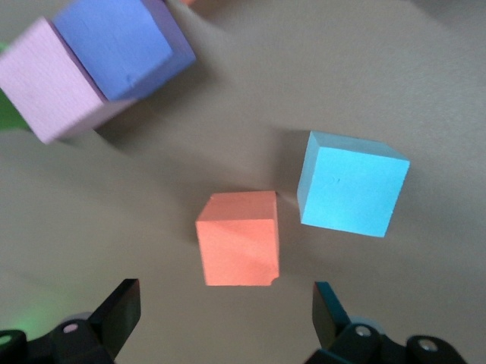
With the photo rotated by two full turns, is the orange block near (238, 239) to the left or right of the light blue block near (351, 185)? left
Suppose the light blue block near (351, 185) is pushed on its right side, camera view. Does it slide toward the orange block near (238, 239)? yes
